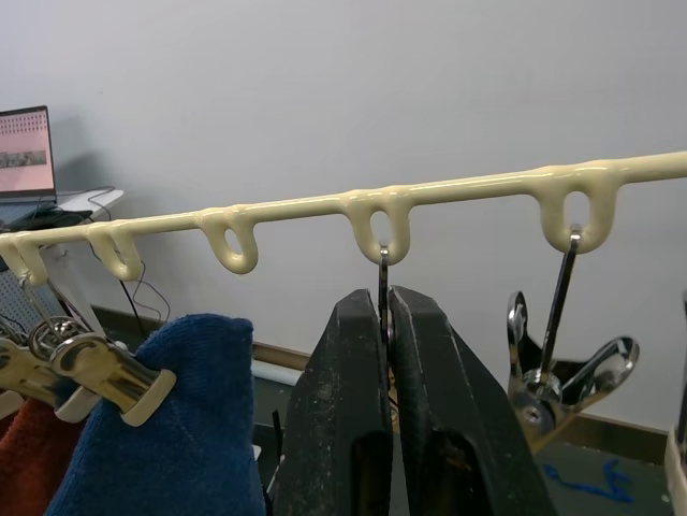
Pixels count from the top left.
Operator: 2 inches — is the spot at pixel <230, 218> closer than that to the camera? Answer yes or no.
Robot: no
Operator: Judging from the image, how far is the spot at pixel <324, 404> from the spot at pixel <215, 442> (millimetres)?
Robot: 117 millimetres
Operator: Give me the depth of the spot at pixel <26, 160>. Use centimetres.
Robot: 101.8 centimetres
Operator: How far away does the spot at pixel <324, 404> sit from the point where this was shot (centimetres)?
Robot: 6.5 centimetres
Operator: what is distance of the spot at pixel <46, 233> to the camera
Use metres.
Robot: 0.132 metres
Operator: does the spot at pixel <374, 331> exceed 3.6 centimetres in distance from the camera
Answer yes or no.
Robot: yes
